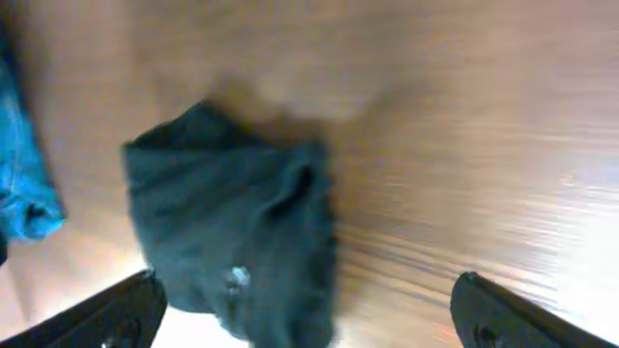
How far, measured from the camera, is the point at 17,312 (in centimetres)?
74.1

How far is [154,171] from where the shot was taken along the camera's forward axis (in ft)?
0.685

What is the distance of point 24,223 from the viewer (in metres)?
0.444

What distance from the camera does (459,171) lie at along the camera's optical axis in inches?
6.39

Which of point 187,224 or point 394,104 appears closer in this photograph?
point 394,104

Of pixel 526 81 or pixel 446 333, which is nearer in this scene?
pixel 526 81

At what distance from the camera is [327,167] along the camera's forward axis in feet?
0.665

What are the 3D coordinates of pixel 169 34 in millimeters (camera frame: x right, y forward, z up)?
(-111, 252, 112)

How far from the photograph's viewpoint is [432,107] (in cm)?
16.2

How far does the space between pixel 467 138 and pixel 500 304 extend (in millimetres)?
103

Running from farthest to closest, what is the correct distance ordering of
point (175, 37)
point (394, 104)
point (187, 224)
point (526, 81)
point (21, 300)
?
point (21, 300), point (175, 37), point (187, 224), point (394, 104), point (526, 81)

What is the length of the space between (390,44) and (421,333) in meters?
0.174

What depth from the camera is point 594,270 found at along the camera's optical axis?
14.2 cm

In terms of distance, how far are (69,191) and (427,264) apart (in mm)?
469

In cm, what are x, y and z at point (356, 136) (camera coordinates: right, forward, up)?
(3.0, 18.8, 2.2)

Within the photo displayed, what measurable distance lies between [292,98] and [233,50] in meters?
0.059

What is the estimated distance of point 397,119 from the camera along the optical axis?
0.173 m
